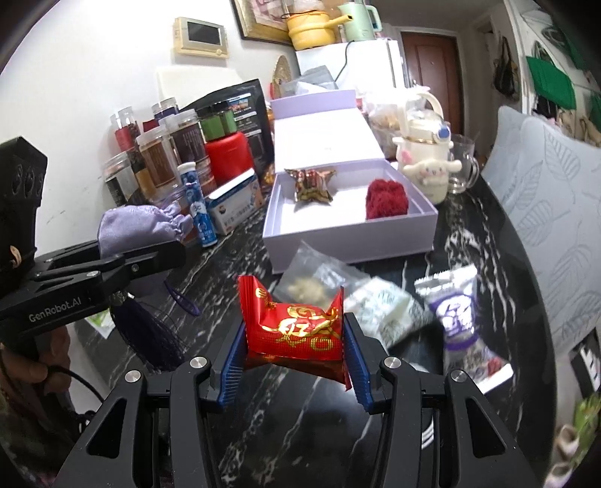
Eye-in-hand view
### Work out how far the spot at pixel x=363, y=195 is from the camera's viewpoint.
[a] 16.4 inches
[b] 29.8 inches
a

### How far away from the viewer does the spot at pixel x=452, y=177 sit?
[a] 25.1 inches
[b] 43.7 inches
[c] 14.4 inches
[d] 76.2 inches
c

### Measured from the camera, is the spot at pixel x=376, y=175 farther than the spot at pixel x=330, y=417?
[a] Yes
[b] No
a

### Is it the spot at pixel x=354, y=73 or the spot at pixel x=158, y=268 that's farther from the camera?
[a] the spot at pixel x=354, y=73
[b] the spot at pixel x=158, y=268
a

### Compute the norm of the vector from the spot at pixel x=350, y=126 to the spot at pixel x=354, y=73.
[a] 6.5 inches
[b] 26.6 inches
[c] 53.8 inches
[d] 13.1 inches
b

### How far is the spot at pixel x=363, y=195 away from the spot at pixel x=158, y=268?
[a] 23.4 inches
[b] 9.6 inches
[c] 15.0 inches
c

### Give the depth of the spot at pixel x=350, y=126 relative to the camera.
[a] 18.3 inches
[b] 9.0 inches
a

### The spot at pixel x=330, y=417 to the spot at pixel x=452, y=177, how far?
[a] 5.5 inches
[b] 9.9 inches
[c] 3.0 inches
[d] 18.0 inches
d

